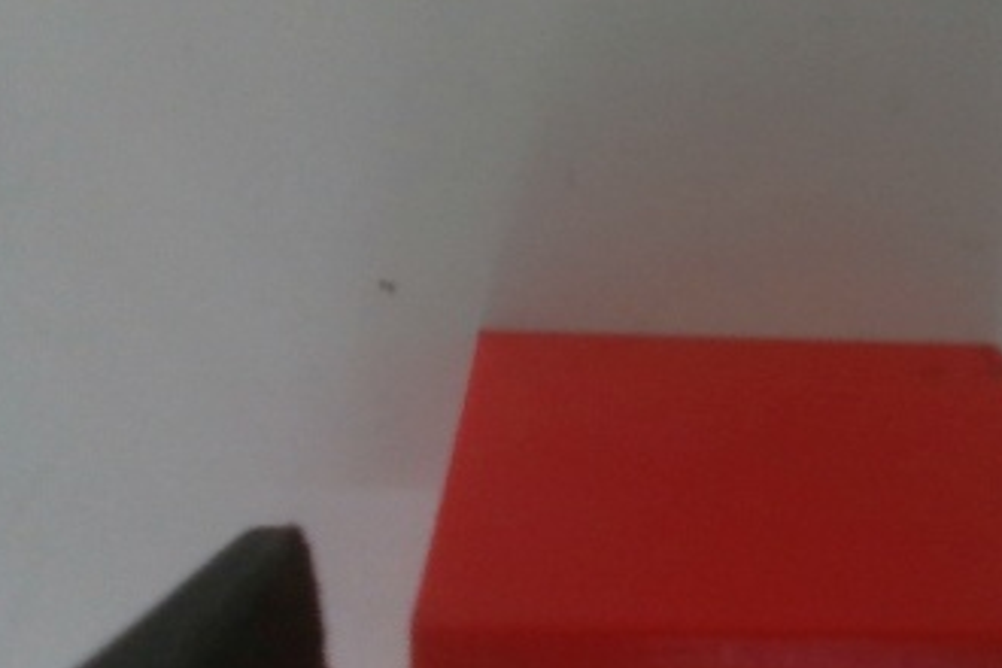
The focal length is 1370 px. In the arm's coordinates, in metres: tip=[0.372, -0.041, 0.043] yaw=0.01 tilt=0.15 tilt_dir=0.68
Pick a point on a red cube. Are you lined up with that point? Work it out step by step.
Red cube: pixel (803, 599)
Going straight down, the gripper lands at: (731, 629)
Gap right in the image ≈ 0.002 m
Gap up in the image ≈ 0.013 m
Image right, in the arm's axes = (cos(yaw), sin(yaw)) = (cos(0.01), sin(0.01)) = (1.000, 0.010)
Image up, in the arm's axes = (-sin(yaw), cos(yaw)) = (-0.010, 1.000)
Move = gap right × image right + gap up × image up = 0.002 × (1.000, 0.010) + 0.013 × (-0.010, 1.000) = (0.002, 0.013) m
New position = tip + move = (0.372, -0.041) + (0.002, 0.013) = (0.374, -0.028) m
Length of the move = √(0.002² + 0.013²) = 0.013 m
Lined up (within 0.02 m)? 0.013 < 0.02, so yes
